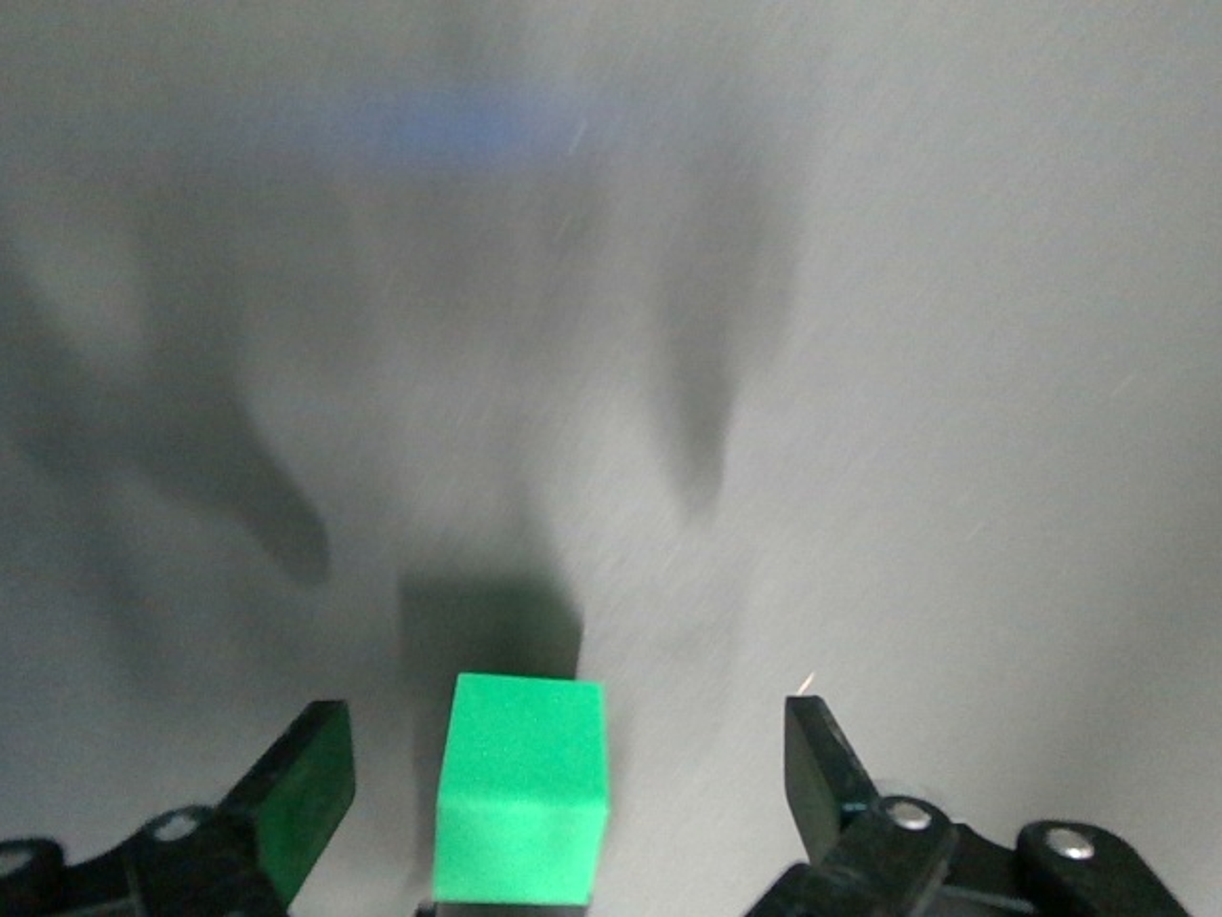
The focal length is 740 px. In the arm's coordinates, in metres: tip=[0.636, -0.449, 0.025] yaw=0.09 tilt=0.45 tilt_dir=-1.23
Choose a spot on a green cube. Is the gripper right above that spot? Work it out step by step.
Green cube: at (520, 784)
Where the gripper would land: (570, 746)
Offset right in the image ~ -0.011 m
Offset up in the image ~ 0.003 m
Image right, in the arm's axes = (cos(yaw), sin(yaw)) = (cos(0.09), sin(0.09)) = (0.996, 0.090)
Image up, in the arm's axes = (-sin(yaw), cos(yaw)) = (-0.090, 0.996)
Move = offset right * image right + offset up * image up = -0.011 * (0.996, 0.090) + 0.003 * (-0.090, 0.996) = (-0.011, 0.002) m
New position = tip + move = (0.636, -0.449) + (-0.011, 0.002) = (0.625, -0.447) m
Distance to move = sqrt((-0.011)**2 + 0.002**2) = 0.011 m
Lined up (within 0.02 m)? 0.011 < 0.02, so yes
